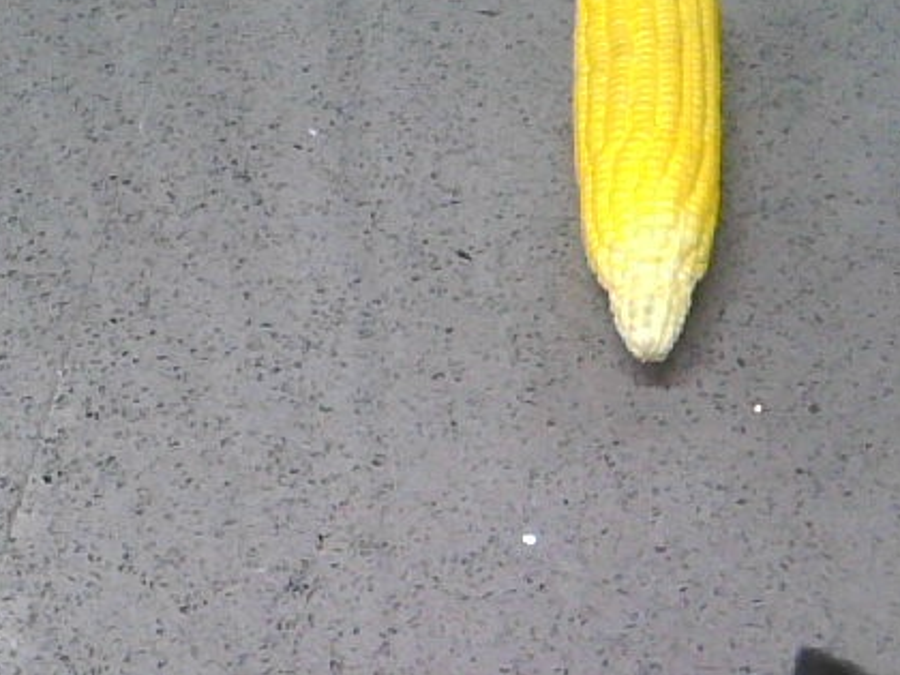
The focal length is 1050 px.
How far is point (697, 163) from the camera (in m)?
0.329
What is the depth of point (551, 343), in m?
0.343
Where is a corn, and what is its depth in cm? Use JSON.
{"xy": [648, 56], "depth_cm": 34.6}
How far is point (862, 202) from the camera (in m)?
0.379
